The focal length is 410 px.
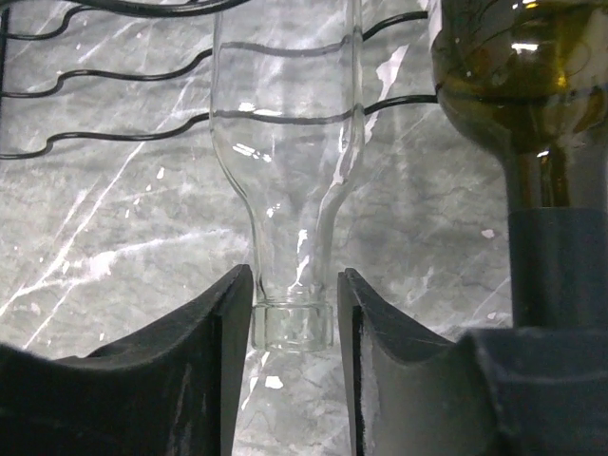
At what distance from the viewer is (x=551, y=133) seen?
0.12 metres

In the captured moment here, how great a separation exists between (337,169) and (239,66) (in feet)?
0.20

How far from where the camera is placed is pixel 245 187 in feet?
0.52

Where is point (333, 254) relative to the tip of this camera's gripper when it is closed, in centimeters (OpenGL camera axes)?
(1.8, 0.5, -5.0)

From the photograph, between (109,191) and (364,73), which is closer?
(364,73)

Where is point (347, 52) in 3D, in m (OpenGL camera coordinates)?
(0.018, 0.072, -0.168)

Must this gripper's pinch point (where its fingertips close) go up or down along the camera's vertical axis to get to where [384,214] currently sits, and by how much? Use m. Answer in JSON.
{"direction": "up", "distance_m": 0.024}

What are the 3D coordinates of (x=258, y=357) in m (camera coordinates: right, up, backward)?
(-0.022, -0.064, -0.204)

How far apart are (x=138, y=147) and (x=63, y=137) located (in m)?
0.06

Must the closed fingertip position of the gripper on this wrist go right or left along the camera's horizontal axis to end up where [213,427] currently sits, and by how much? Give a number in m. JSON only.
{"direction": "left", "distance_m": 0.017}

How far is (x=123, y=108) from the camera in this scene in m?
0.25

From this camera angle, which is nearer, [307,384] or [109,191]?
[307,384]

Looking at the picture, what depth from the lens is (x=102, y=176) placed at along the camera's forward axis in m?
0.25

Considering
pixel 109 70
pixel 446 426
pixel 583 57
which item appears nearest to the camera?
pixel 446 426

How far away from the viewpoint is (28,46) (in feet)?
0.91

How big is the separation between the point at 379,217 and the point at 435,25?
0.09 m

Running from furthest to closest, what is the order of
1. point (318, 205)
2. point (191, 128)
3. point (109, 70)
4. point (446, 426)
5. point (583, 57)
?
point (109, 70)
point (191, 128)
point (318, 205)
point (583, 57)
point (446, 426)

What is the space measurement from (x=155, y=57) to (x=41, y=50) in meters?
0.09

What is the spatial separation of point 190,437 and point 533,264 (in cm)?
10.6

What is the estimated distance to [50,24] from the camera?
0.901 ft

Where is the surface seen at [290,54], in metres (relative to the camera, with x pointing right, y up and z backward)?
(-0.006, 0.071, -0.168)

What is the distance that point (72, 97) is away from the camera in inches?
10.28

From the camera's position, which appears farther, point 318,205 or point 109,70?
point 109,70

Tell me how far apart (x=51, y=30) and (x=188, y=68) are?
0.12 meters

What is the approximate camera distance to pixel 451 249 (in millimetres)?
183

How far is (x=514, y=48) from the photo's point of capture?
0.394 feet

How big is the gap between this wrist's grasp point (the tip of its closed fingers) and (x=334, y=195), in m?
0.04
